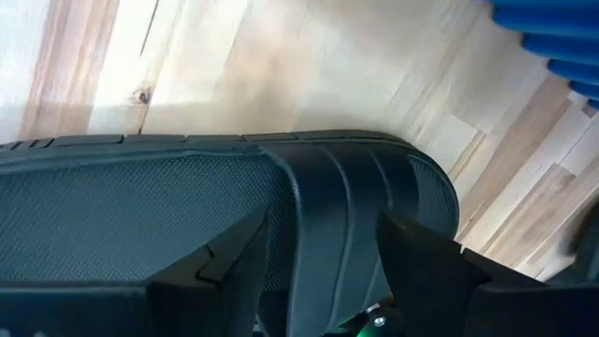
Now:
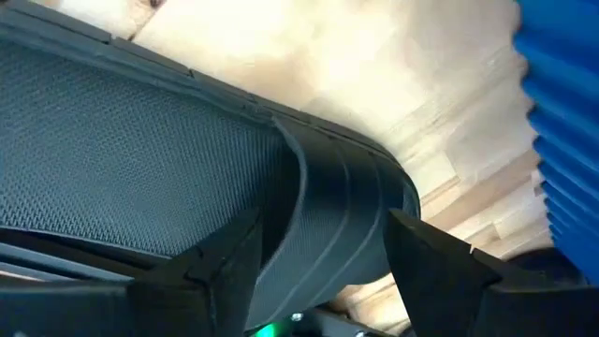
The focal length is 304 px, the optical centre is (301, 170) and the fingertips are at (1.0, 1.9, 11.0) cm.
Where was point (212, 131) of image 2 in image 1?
[215, 176]
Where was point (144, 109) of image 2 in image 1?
[157, 178]
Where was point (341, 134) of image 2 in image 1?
[327, 137]
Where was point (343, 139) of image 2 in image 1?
[330, 141]
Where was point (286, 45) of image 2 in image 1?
[254, 84]
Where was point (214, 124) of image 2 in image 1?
[214, 170]
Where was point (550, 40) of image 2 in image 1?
out of view
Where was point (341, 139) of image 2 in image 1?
[327, 141]
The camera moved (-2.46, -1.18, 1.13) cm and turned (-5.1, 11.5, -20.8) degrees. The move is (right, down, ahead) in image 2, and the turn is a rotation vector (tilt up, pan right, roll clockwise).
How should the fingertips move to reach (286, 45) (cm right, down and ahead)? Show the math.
Match in image 1: (254, 84)
Lens distortion: small
Corrected for the turn = (254, 84) rotated by (5.1, -11.5, 20.8) degrees = (230, 26)
Shift in x = 230 - 286 = -56 px
Pixels from centre = 230 - 301 = -71 px
Depth = (focal length · move right - pixels from centre · move ahead) / shift = (304 · (-2.46) - (-71) · 1.13) / (-56) = (-747.84 - (-80.23)) / (-56) = -667.61 / (-56) = 11.9 cm
Right of the camera = (x - centre x) · depth / focal length = (286 - 301) · 11.9 / 304 = -0.6 cm
Down from the camera = (y - centre y) · depth / focal length = (45 - 170) · 11.9 / 304 = -4.9 cm
From the fingertips = (right, down, depth) - fingertips = (-0.6, -4.9, 11.9) - (1.0, 1.9, 11.0) = (-1.6, -6.8, 0.9) cm
If I closed now, would that point be between the fingertips? no
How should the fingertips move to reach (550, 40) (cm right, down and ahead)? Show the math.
Match in image 1: out of view, so can't triangulate
Depth by eye ≈ 12.6 cm
Right of the camera ≈ 10.5 cm
Down from the camera ≈ -5.5 cm
From the fingertips = (right, down, depth) - fingertips = (10.5, -5.5, 12.6) - (1.0, 1.9, 11.0) = (9.5, -7.4, 1.6) cm
If I closed now, would that point be between the fingertips? no
